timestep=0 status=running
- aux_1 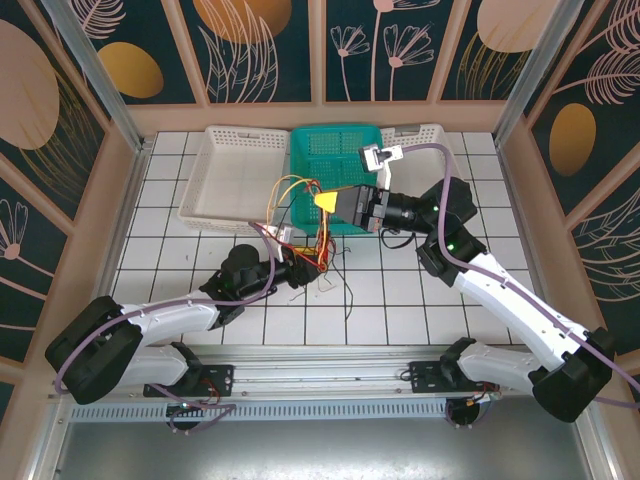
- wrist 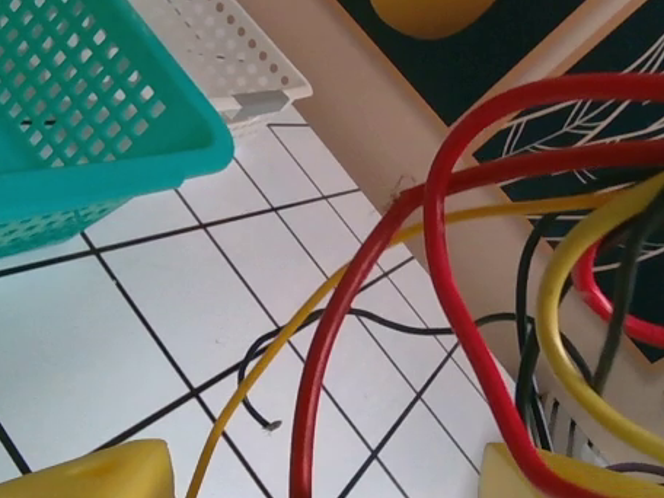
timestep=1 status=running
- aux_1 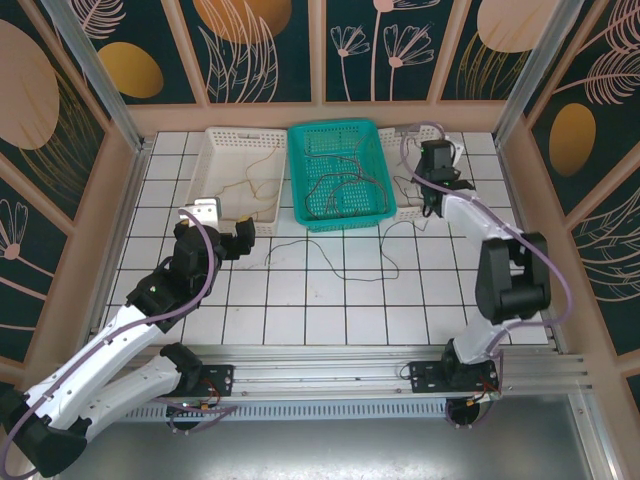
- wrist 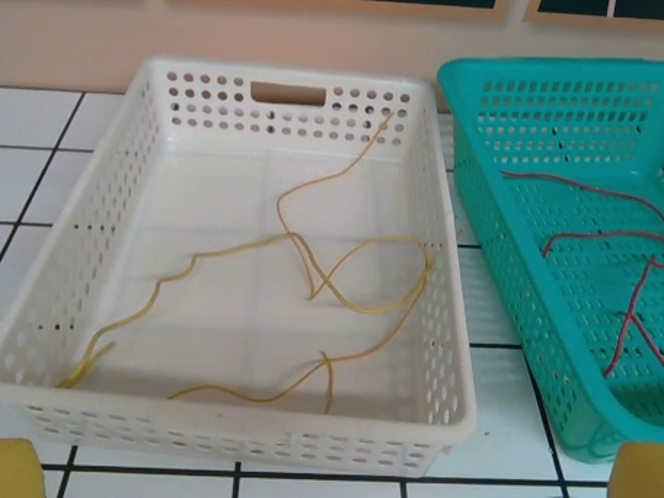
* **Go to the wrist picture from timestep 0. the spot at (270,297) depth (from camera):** 0.418 meters
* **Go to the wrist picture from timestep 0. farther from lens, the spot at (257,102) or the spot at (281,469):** the spot at (257,102)
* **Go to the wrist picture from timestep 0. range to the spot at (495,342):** 0.706 meters
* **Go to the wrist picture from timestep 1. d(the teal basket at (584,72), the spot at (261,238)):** 0.316 meters
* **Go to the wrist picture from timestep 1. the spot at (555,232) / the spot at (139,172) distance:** 0.364 meters
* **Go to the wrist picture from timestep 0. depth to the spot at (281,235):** 0.486 meters
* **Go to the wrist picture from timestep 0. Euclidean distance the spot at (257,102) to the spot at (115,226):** 0.135 meters
